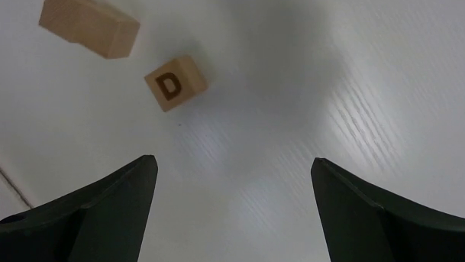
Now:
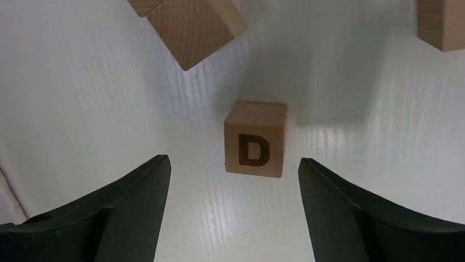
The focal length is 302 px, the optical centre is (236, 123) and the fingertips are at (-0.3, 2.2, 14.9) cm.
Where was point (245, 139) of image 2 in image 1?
[160, 80]
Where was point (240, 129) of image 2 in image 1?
[154, 75]
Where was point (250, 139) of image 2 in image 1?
[163, 78]
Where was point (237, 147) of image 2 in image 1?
[159, 88]
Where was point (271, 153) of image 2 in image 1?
[180, 80]
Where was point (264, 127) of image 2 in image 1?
[166, 65]
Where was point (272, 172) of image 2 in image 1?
[189, 94]
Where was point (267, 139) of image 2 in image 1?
[172, 71]
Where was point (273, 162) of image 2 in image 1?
[184, 86]
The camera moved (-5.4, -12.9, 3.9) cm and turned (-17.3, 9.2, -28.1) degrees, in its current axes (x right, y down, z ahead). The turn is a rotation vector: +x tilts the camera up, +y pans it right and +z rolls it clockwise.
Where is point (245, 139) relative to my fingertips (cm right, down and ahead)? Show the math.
Same point in image 1: (160, 80)
Lens distortion: small
Without the rotation = (160, 80) rotated by (17.3, -9.2, 28.1) degrees = (155, -73)
Parallax in y = -73 - 139 = -212 px
Pixels from centre = -73 - 123 = -196 px
Depth = (focal length × move down - pixels from centre × move ahead) / parallax = (302 × (-12.9) - (-196) × 3.9) / (-212) = (-3895.8 - (-764.4)) / (-212) = -3131.4 / (-212) = 14.8 cm
Right of the camera = (x - centre x) × depth / focal length = (245 - 236) × 14.8 / 302 = 0.4 cm
Down from the camera = (y - centre y) × depth / focal length = (139 - 123) × 14.8 / 302 = 0.8 cm
From the fingertips = (right, down, depth) - fingertips = (0.4, 0.8, 14.8) - (-0.3, 2.2, 14.9) = (0.7, -1.4, -0.1) cm
If I closed now, would that point be between the fingertips? maybe
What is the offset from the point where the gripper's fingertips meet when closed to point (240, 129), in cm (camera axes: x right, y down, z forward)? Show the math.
Same point in image 1: (154, 75)
Lens distortion: small
Without the rotation = (154, 75) rotated by (17.3, -9.2, 28.1) degrees = (151, -83)
Parallax in y = -83 - 129 = -212 px
Pixels from centre = -83 - 123 = -206 px
Depth = (focal length × move down - pixels from centre × move ahead) / parallax = (302 × (-12.9) - (-206) × 3.9) / (-212) = (-3895.8 - (-803.4)) / (-212) = -3092.4 / (-212) = 14.6 cm
Right of the camera = (x - centre x) × depth / focal length = (240 - 236) × 14.6 / 302 = 0.2 cm
Down from the camera = (y - centre y) × depth / focal length = (129 - 123) × 14.6 / 302 = 0.3 cm
From the fingertips = (right, down, depth) - fingertips = (0.2, 0.3, 14.6) - (-0.3, 2.2, 14.9) = (0.5, -1.9, -0.3) cm
If I closed now, would that point be between the fingertips? maybe
